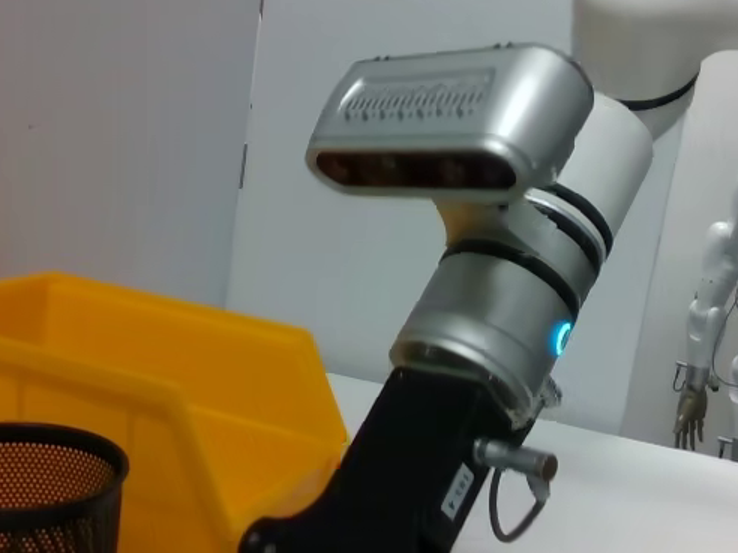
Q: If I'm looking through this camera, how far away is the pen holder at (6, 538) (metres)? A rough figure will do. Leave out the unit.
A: 0.31
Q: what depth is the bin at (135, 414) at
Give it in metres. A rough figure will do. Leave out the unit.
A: 0.42
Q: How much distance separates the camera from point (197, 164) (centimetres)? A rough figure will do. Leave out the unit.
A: 82
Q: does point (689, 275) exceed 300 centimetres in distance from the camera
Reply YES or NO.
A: NO
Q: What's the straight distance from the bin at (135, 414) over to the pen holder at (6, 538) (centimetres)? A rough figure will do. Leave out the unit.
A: 11
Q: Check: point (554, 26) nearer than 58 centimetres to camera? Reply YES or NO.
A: NO
